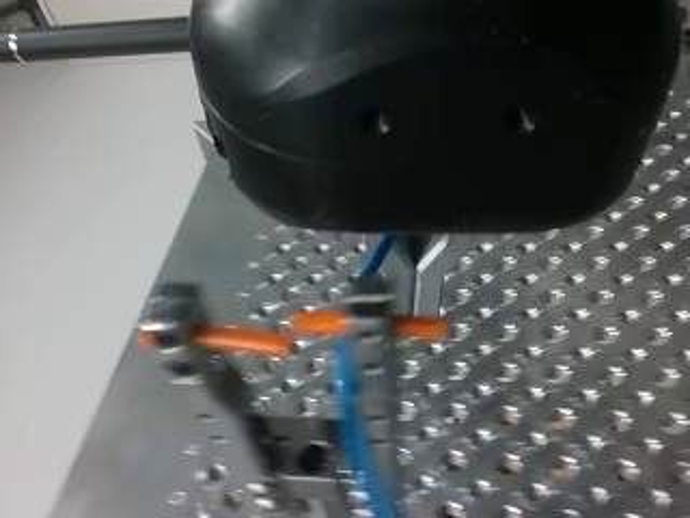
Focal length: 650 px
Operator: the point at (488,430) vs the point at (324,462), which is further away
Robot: the point at (488,430)
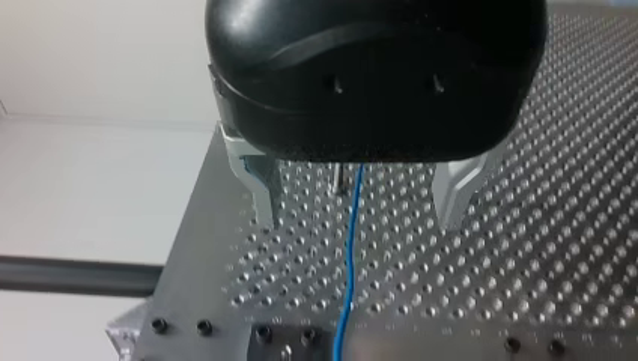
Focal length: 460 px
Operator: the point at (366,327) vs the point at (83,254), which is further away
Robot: the point at (83,254)
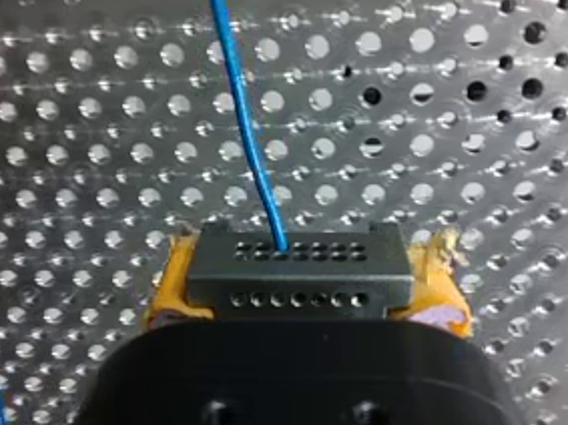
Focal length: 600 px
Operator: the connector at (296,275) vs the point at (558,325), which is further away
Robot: the point at (558,325)
